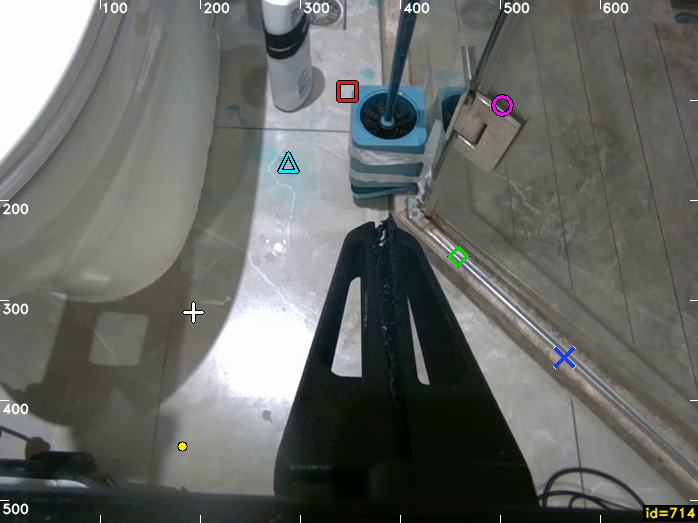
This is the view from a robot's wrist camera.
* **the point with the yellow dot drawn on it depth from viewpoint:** 62.8 centimetres
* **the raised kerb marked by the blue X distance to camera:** 64.0 centimetres
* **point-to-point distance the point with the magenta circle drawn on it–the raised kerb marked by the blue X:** 37.1 centimetres
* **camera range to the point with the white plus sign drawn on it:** 69.6 centimetres
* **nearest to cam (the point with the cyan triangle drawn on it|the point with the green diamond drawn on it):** the point with the green diamond drawn on it
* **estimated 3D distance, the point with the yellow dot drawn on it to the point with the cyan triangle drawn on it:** 47.1 centimetres
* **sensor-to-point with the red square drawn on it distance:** 86.1 centimetres
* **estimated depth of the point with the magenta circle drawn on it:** 43.9 centimetres
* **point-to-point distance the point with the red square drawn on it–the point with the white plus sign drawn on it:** 48.2 centimetres
